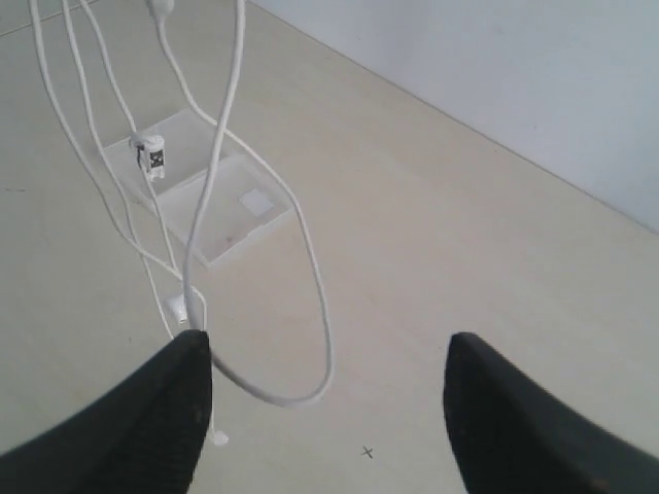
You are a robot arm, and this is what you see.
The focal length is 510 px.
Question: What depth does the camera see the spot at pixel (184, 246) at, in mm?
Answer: approx. 484 mm

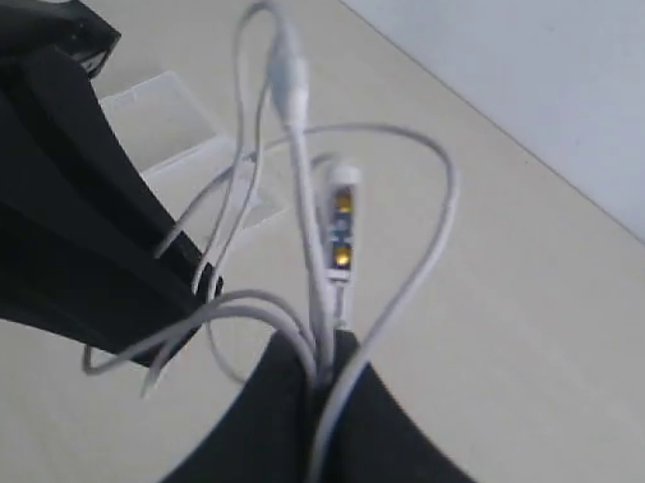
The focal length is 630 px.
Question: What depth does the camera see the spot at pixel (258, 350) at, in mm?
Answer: approx. 484 mm

